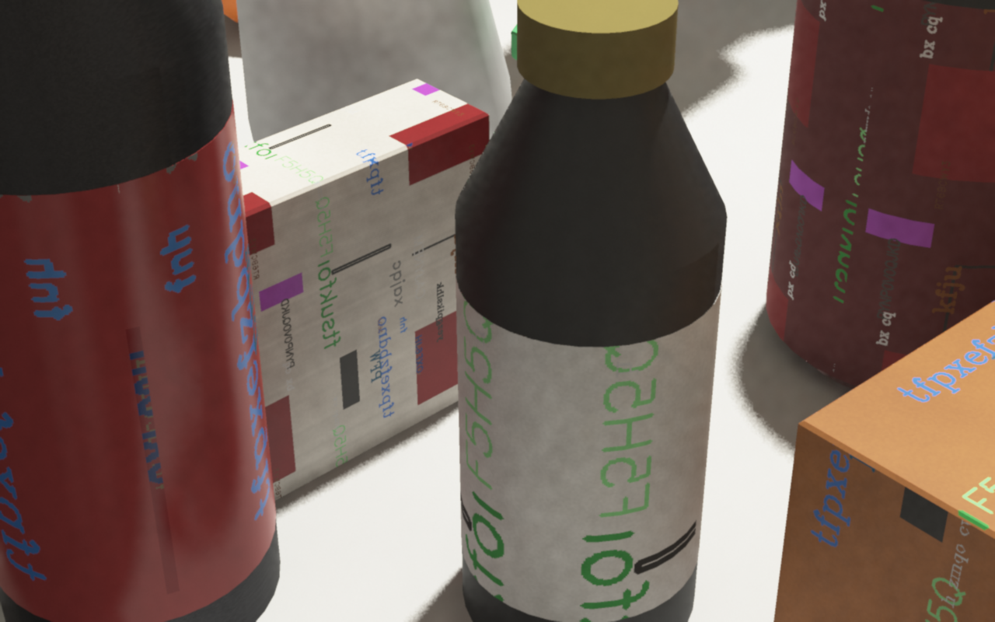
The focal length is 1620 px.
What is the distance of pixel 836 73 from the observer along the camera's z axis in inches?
15.89

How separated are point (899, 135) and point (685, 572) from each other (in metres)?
0.121

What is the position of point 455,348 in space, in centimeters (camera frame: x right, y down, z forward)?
(-1.1, 1.0, 43.4)

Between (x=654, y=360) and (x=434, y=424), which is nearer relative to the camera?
(x=654, y=360)

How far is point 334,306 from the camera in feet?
1.297

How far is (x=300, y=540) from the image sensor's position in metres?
0.398

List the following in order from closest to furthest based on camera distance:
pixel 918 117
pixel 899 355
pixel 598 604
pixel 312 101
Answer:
pixel 598 604 → pixel 918 117 → pixel 899 355 → pixel 312 101

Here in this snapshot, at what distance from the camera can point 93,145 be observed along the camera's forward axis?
11.41 inches

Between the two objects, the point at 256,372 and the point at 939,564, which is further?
the point at 256,372

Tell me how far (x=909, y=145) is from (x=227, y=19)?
34.8cm

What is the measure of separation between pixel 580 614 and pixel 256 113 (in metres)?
0.210

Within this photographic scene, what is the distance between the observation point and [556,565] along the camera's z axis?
1.130 feet

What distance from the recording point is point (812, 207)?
427mm

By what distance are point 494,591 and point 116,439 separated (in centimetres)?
9.0

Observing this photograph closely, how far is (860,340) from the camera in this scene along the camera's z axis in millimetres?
432

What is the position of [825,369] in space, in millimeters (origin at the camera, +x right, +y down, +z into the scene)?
(90, 16, 445)

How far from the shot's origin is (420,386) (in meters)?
0.430
